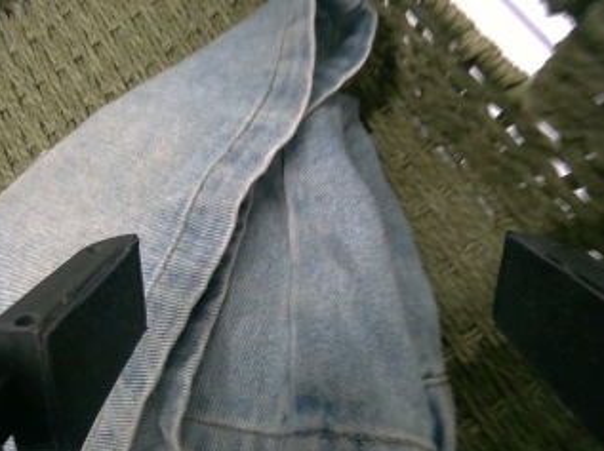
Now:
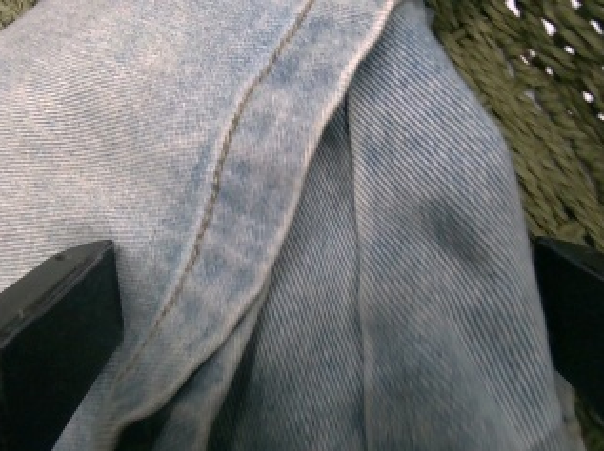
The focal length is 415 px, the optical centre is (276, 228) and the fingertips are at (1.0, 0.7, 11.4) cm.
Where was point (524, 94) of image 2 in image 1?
[435, 149]
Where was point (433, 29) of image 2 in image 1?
[358, 112]
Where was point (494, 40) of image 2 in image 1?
[409, 112]
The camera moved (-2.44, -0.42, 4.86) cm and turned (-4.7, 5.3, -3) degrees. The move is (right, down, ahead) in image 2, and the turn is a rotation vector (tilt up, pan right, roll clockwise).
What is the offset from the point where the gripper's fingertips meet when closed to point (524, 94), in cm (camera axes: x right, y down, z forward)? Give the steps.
Match in image 1: (435, 149)
Lens distortion: small
Without the rotation = (435, 149) rotated by (4.7, -5.3, 3) degrees = (399, 124)
Disparity in x = 399 − 524 = -125 px
Pixels from centre = 399 − 276 = 123 px
Depth = (focal length × move right − pixels from centre × move ahead) / disparity = (415 × (-2.44) − 123 × 4.86) / (-125) = (-1012.6 − 597.78) / (-125) = -1610.38 / (-125) = 12.9 cm
Right of the camera = (x − centre x) × depth / focal length = (524 − 276) × 12.9 / 415 = 7.7 cm
Down from the camera = (y − centre y) × depth / focal length = (94 − 228) × 12.9 / 415 = -4.2 cm
From the fingertips = (right, down, depth) − fingertips = (7.7, -4.2, 12.9) − (1.0, 0.7, 11.4) = (6.7, -4.9, 1.5) cm
Would closing now pinch that exact spot? no
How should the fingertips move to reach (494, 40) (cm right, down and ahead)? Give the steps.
Match in image 1: (409, 112)
Lens distortion: small
Without the rotation = (409, 112) rotated by (4.7, -5.3, 3) degrees = (377, 84)
Disparity in x = 377 − 494 = -117 px
Pixels from centre = 377 − 276 = 101 px
Depth = (focal length × move right − pixels from centre × move ahead) / disparity = (415 × (-2.44) − 101 × 4.86) / (-117) = (-1012.6 − 490.86) / (-117) = -1503.46 / (-117) = 12.9 cm
Right of the camera = (x − centre x) × depth / focal length = (494 − 276) × 12.9 / 415 = 6.8 cm
Down from the camera = (y − centre y) × depth / focal length = (40 − 228) × 12.9 / 415 = -5.8 cm
From the fingertips = (right, down, depth) − fingertips = (6.8, -5.8, 12.9) − (1.0, 0.7, 11.4) = (5.8, -6.5, 1.5) cm
Would closing now pinch that exact spot? no
